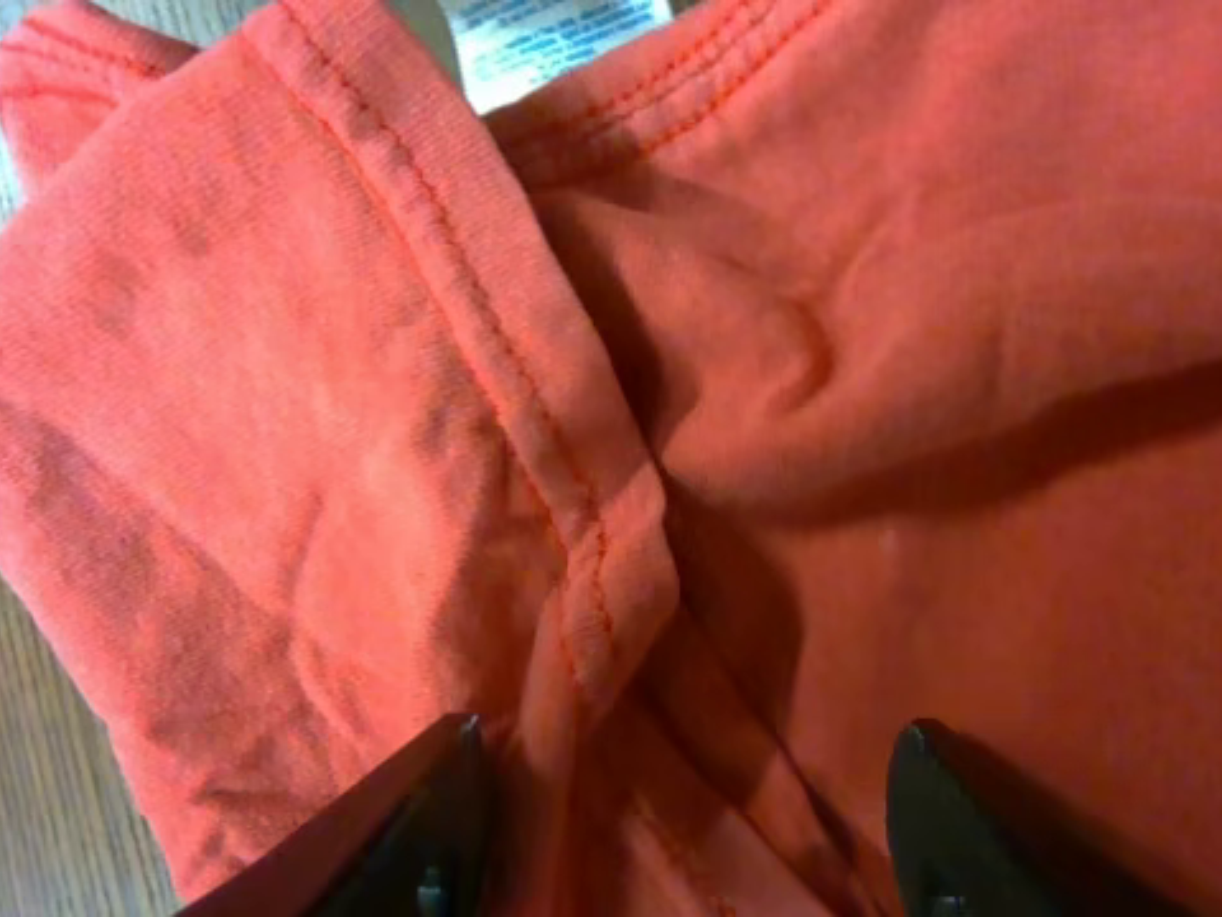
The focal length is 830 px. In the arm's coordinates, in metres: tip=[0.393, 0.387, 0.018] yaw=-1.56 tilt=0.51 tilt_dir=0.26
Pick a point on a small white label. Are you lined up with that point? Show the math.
Small white label: pixel (528, 39)
Going straight down, the gripper lands at: (694, 741)
Error right in the picture ≈ -0.025 m
Error up in the picture ≈ 0.096 m
Picture right, in the arm's axes = (cos(yaw), sin(yaw)) = (cos(-1.56), sin(-1.56)) = (0.011, -1.000)
Picture up, in the arm's axes = (-sin(yaw), cos(yaw)) = (1.000, 0.011)
Move = error right × picture right + error up × picture up = -0.025 × (0.011, -1.000) + 0.096 × (1.000, 0.011) = (0.096, 0.026) m
Goal = tip + move = (0.393, 0.387) + (0.096, 0.026) = (0.489, 0.413) m
Distance to move = √(0.096² + 0.026²) = 0.099 m
Lined up (within 0.02 m)? 0.099 ≥ 0.02, so no
